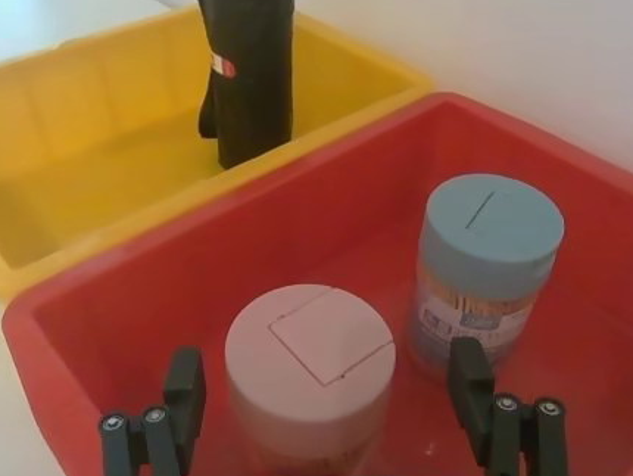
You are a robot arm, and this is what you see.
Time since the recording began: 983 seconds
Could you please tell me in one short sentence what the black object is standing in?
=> The black object is standing in the yellow bin.
In three-dimensional space, how far apart are the blue-lidded jar seen at (487, 267) and the red-and-white label seen at (223, 67)? (Unit: cm) Roughly is fine.
=> 18 centimetres.
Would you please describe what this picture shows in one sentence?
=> Two lidded jars, one with a pink lid and one with a blue-grey lid, sit in a red bin beside a yellow bin holding a black object, with dark gripper fingers in the foreground.
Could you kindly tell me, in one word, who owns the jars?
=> Unknown
Where along the depth axis is the red-and-white label seen at (223, 67), counting from the camera? (Unit: cm) Roughly is fine.
=> 30 centimetres.
Along the viewing direction, how far away is the pink-lidded jar seen at (311, 369)? (Unit: cm) Roughly is fine.
=> 16 centimetres.
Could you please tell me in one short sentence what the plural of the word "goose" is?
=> The plural of "goose" is "geese".
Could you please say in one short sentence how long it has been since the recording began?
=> It has been 983 seconds since the recording began.
